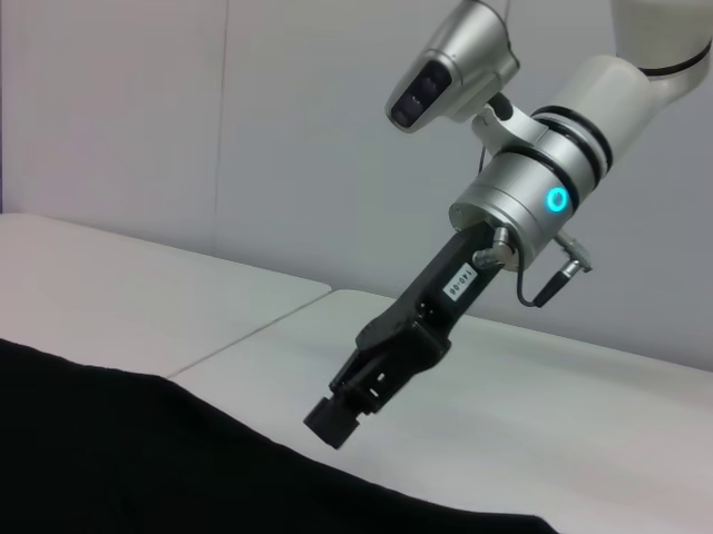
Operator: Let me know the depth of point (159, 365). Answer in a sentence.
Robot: The distance between the lens and point (159, 365) is 62.3 cm.
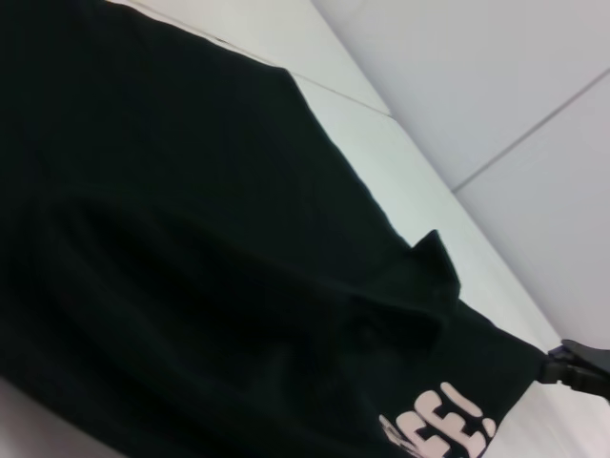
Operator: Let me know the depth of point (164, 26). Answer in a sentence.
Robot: The distance between the lens and point (164, 26) is 51.1 cm.
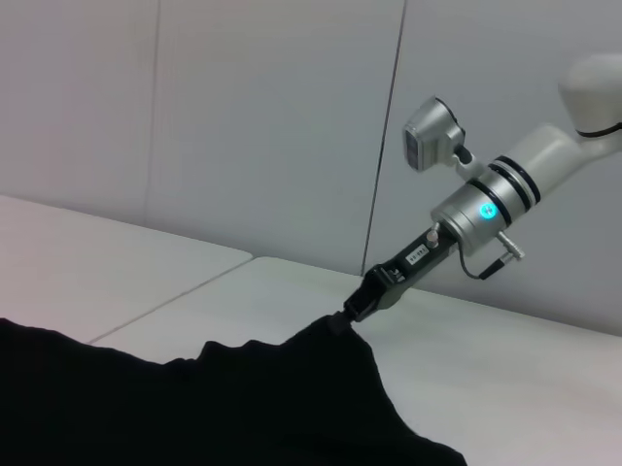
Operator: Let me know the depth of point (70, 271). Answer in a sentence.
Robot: The distance between the lens and point (70, 271) is 75.0 cm.
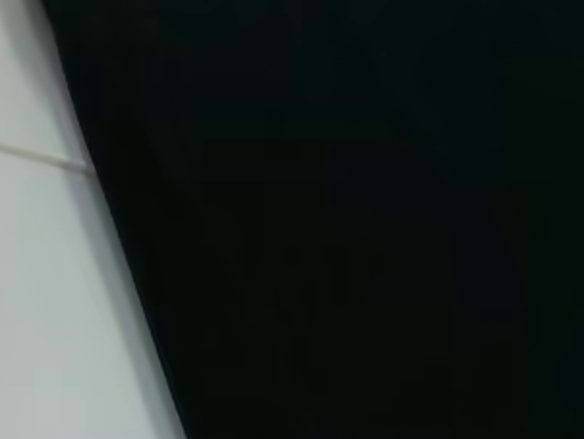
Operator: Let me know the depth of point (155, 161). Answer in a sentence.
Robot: The distance between the lens and point (155, 161) is 31.8 cm.
